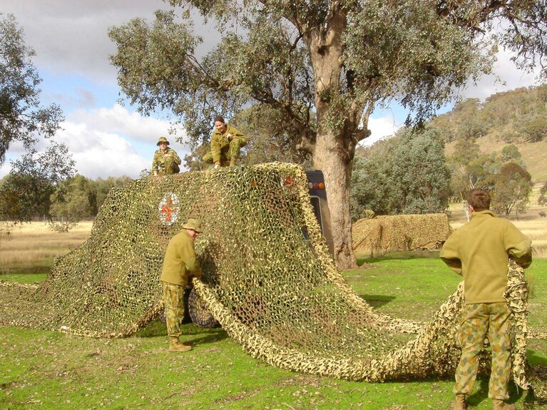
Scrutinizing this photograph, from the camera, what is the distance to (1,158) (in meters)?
19.4

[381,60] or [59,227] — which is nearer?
[381,60]

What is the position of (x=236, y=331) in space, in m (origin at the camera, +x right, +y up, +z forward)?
(-0.46, -1.59, 7.18)

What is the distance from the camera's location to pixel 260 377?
20.5 ft

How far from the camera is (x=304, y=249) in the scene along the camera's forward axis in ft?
25.5

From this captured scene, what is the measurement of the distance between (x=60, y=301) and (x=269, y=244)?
450 cm

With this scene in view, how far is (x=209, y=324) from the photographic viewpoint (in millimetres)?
8742

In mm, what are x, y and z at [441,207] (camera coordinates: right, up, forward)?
(12411, -157, 42320)

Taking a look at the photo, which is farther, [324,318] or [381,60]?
[381,60]

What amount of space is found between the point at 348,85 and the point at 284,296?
11085mm

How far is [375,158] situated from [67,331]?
36.9 metres

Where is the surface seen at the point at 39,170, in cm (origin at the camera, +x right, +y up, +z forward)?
(-789, 116, 1935)

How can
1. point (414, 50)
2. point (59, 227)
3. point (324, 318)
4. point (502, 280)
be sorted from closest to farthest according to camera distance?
point (502, 280) → point (324, 318) → point (414, 50) → point (59, 227)

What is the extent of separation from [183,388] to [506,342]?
318 cm

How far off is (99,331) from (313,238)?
3498 mm

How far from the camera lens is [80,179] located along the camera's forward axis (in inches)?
2763

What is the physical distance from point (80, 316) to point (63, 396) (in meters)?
3.25

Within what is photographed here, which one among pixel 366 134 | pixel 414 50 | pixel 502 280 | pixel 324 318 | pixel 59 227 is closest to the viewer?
pixel 502 280

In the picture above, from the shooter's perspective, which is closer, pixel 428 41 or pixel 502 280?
pixel 502 280

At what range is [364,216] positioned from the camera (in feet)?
126

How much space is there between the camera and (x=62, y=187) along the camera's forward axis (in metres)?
20.2

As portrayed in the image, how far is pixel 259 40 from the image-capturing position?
1639 cm

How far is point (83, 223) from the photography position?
74297mm
